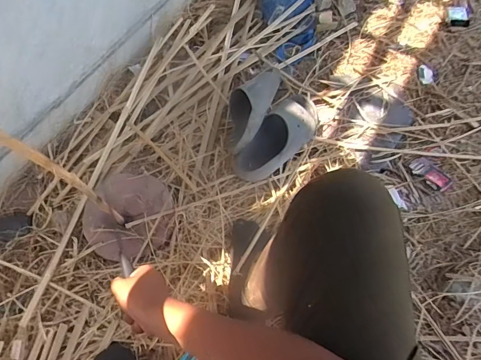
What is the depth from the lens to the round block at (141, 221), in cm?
88.7
